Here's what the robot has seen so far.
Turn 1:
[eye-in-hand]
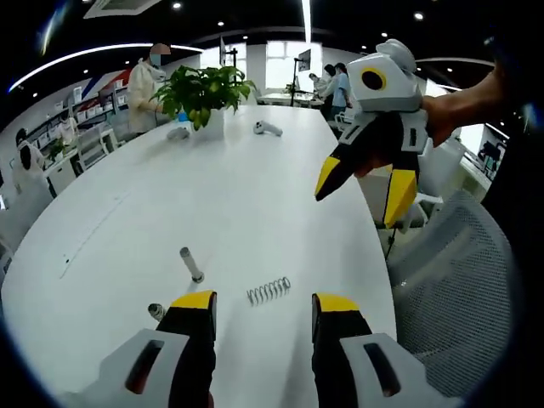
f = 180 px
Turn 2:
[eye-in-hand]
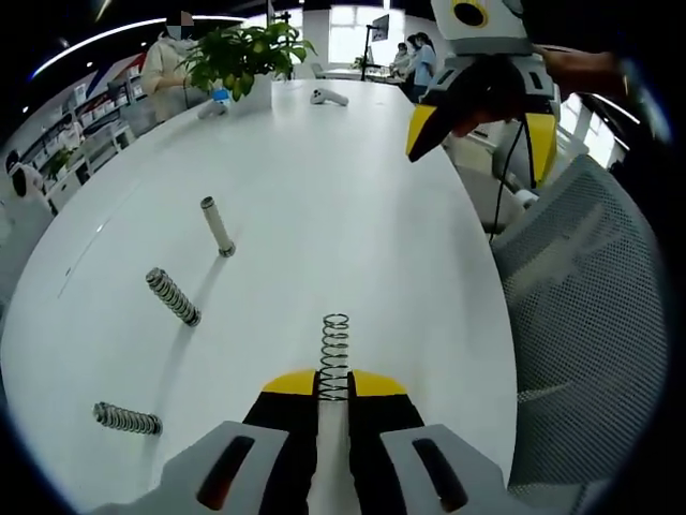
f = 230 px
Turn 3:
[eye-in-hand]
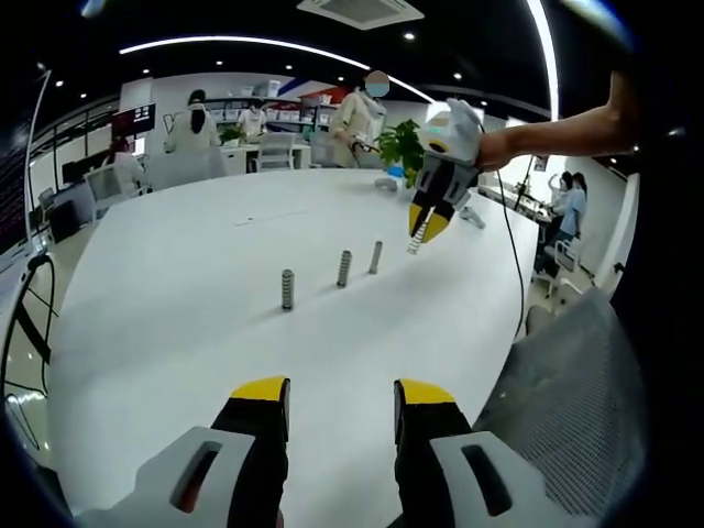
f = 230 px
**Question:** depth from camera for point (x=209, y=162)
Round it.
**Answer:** 101cm.

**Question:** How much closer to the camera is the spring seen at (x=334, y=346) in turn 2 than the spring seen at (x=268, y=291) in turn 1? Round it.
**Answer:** 6cm.

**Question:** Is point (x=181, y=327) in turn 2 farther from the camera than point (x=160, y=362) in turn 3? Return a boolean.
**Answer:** False

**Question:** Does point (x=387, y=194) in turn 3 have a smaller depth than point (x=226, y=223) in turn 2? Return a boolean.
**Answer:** False

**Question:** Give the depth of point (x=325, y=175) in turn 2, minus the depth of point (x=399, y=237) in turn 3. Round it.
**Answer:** -28cm.

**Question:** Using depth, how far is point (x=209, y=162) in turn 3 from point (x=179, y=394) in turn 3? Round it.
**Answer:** 125cm.

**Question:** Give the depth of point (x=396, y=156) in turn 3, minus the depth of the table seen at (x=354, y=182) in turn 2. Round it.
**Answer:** 56cm.

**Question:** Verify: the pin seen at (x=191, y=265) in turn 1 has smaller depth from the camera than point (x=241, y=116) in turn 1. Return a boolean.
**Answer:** True

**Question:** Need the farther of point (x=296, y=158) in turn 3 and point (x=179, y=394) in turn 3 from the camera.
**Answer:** Point (x=296, y=158) in turn 3.

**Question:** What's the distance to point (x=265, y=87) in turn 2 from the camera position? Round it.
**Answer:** 50cm.

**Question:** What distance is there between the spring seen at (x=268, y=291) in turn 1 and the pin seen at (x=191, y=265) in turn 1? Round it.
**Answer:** 10cm.

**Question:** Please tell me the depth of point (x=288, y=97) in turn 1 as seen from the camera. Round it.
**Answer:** 292cm.

